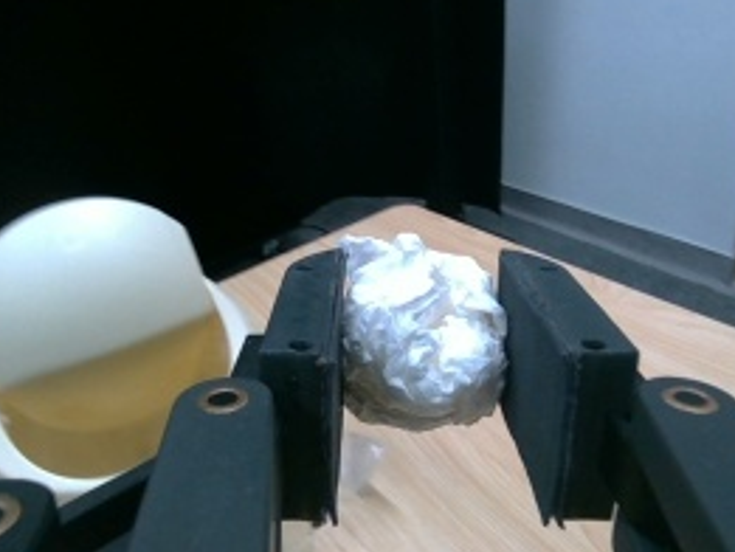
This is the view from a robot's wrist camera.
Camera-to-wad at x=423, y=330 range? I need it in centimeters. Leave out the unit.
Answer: 9.2
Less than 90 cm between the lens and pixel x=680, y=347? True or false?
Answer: True
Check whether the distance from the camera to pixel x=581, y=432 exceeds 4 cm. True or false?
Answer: True
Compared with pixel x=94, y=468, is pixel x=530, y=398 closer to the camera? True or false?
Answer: True
